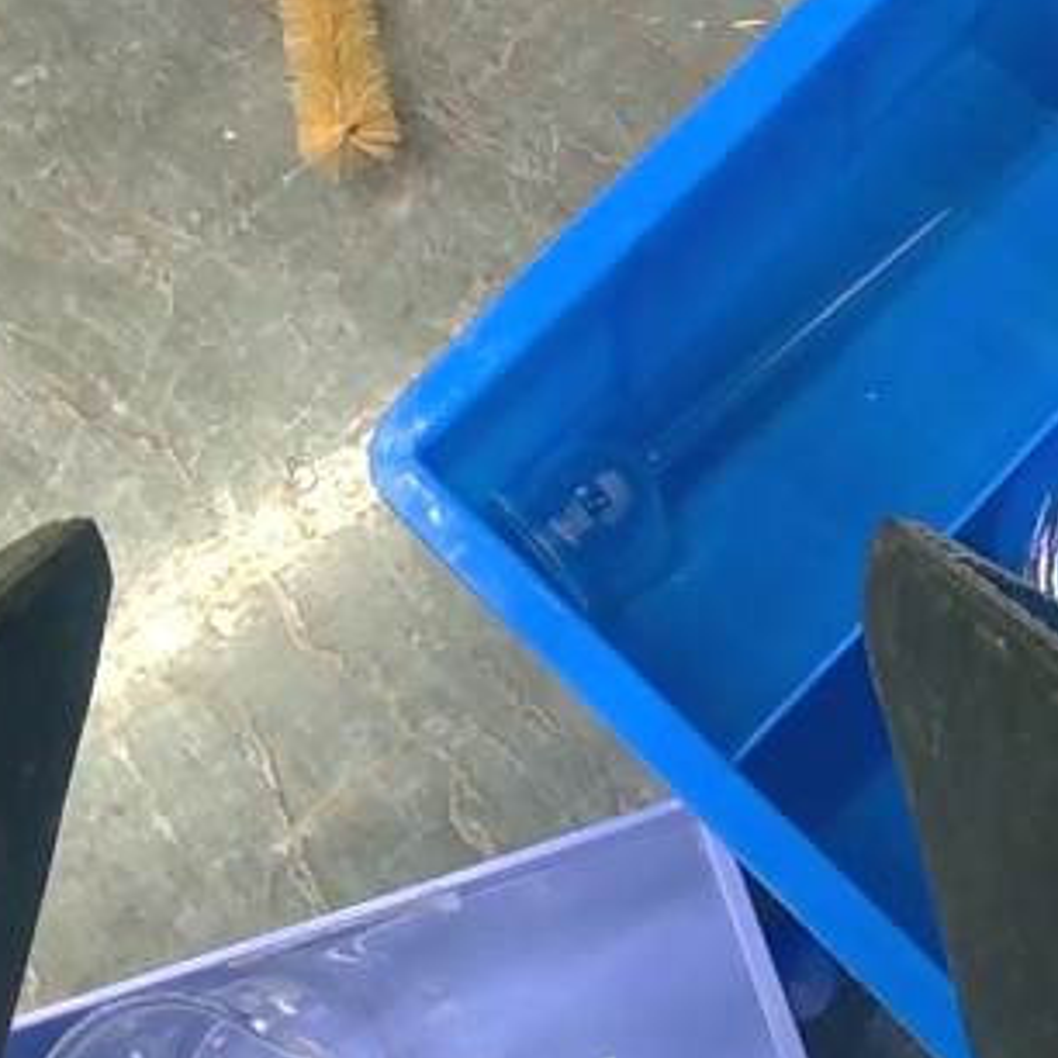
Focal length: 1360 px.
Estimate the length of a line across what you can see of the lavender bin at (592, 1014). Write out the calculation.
Actual size ≈ 13.2 cm
Edges: (67, 1006), (786, 1006)
Apparent size = 786 − 67 = 719 px
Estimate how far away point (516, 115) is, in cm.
37.0
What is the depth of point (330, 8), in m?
0.36
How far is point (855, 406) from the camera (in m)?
0.33
